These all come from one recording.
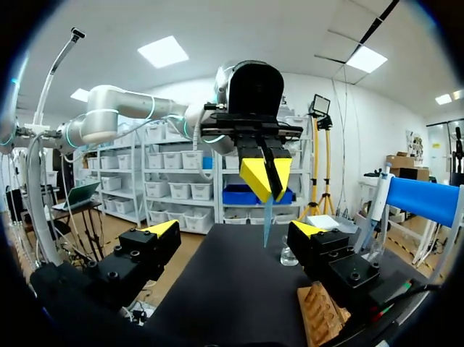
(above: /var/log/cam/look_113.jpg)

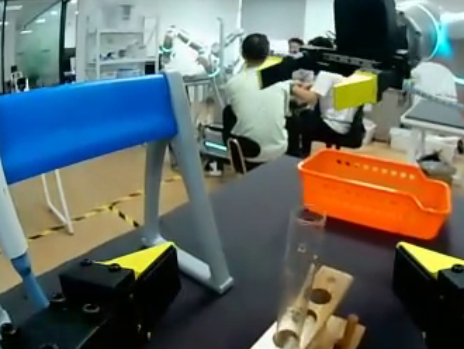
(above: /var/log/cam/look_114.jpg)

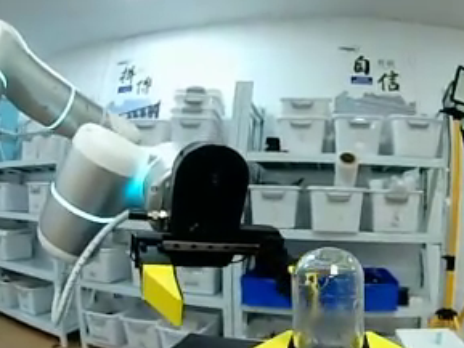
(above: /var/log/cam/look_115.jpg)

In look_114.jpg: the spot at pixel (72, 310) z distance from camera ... 0.2 feet
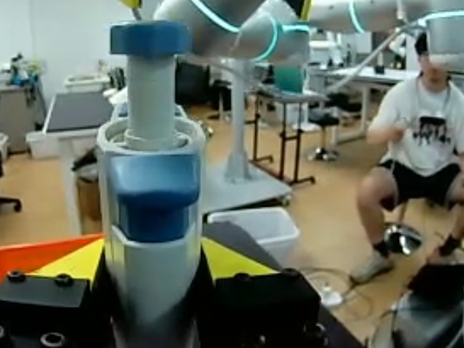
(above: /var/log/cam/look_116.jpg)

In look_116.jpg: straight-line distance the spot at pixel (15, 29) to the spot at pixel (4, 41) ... 0.8 feet
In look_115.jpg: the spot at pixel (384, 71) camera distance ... 7.4 feet
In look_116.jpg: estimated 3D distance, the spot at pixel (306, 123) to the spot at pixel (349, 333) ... 12.5 feet
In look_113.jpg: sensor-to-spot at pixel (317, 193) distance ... 7.2 feet
